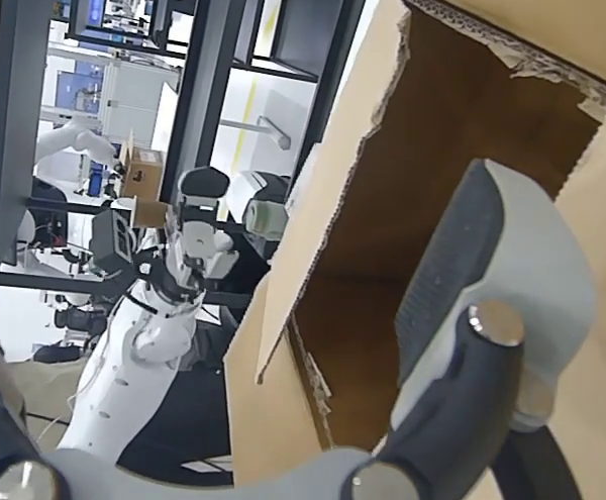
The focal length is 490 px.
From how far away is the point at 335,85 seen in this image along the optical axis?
1.173 metres

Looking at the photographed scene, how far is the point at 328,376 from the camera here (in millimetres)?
344

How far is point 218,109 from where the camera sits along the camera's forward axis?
2.561ft

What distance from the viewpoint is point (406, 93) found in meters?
0.302

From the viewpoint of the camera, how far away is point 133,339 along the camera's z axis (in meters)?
0.643

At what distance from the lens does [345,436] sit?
1.032ft

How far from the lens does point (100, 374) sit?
0.675m

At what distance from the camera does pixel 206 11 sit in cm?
96.1

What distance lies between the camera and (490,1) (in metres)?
0.195
